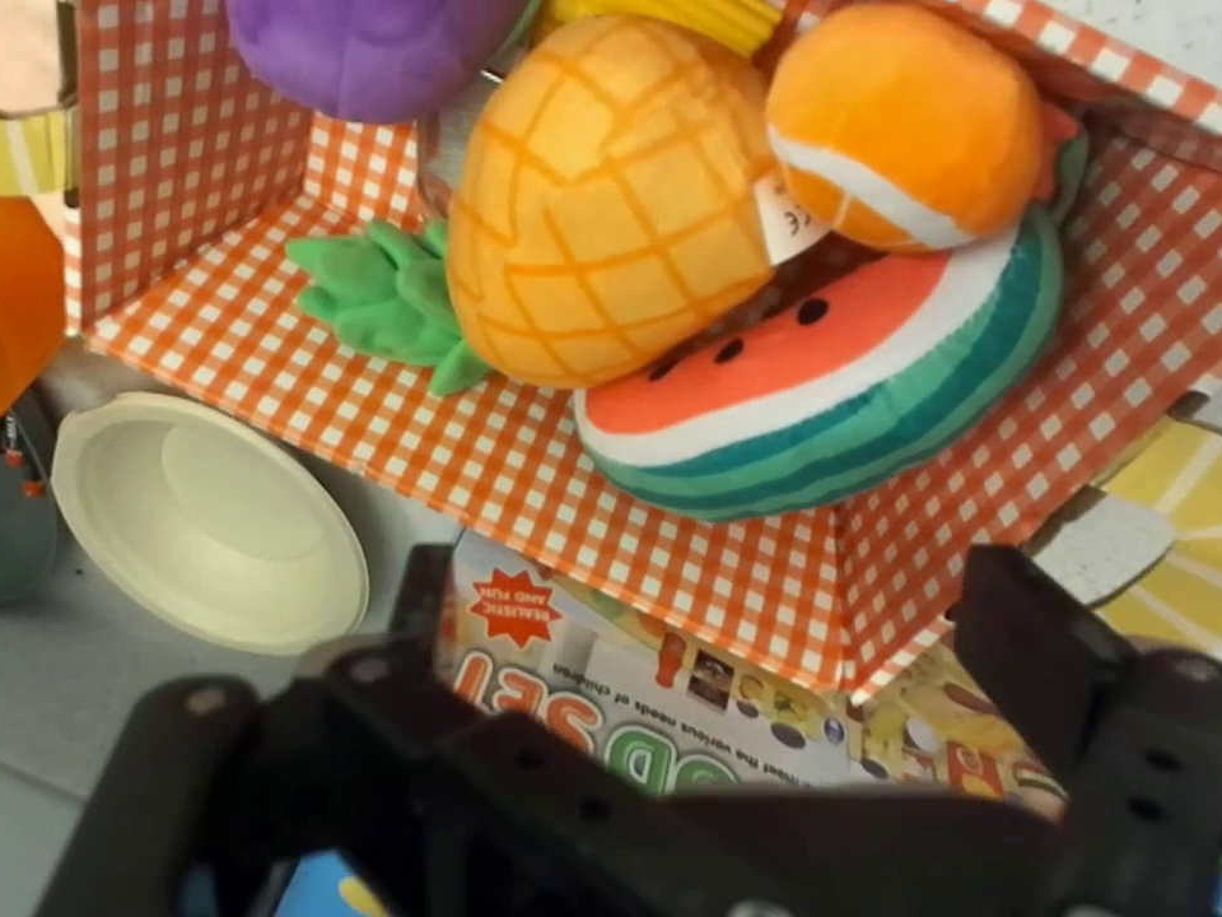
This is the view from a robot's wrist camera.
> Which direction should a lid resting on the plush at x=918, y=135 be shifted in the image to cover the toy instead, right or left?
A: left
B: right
A
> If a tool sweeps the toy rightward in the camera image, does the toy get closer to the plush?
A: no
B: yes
B
